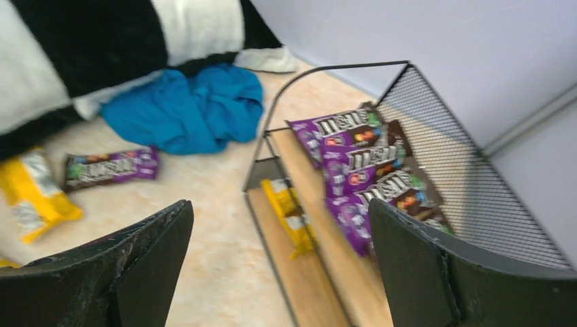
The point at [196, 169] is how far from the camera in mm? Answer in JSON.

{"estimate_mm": 468}

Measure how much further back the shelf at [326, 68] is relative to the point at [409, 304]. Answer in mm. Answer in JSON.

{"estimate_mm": 569}

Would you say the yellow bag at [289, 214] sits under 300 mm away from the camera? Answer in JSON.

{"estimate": false}

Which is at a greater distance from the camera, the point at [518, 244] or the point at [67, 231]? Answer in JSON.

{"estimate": "point at [67, 231]"}

